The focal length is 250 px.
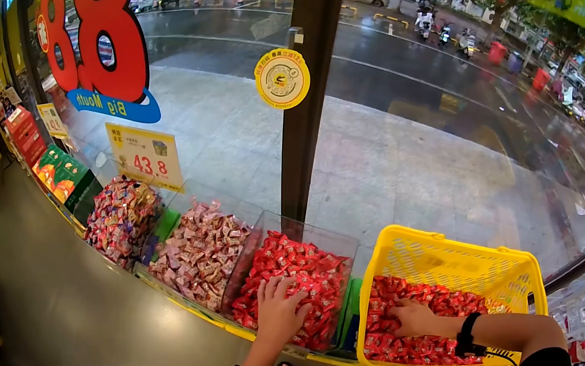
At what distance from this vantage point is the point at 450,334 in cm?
37.1

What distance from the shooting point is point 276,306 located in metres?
0.453

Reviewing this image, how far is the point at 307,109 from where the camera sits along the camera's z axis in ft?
1.594

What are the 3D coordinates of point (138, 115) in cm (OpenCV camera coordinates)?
(-54.6, -22.0, 73.9)

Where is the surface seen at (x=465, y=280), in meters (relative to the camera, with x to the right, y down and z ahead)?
(0.476, 0.287, 0.556)

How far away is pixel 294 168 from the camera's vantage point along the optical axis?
1.994 feet

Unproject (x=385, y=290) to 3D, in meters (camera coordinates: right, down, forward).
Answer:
(0.239, 0.293, 0.603)

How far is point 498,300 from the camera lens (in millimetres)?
506

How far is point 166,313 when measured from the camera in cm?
150.6

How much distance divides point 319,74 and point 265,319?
0.469 meters

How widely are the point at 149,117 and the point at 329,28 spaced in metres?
0.643

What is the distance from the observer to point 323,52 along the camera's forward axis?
397 millimetres

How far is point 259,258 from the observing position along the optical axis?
64.9 centimetres

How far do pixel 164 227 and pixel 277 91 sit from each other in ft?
2.023

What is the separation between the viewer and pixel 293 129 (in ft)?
1.699
